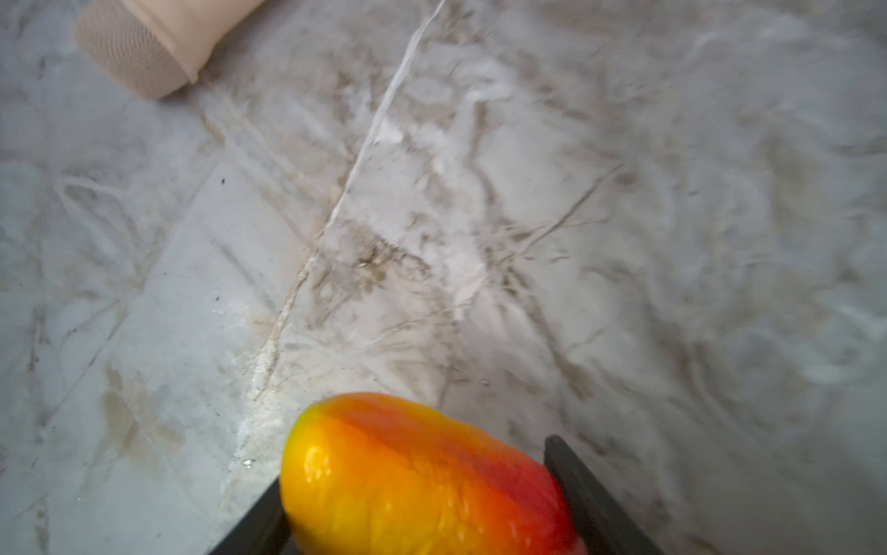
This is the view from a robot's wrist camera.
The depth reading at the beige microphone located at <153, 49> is 7 in.
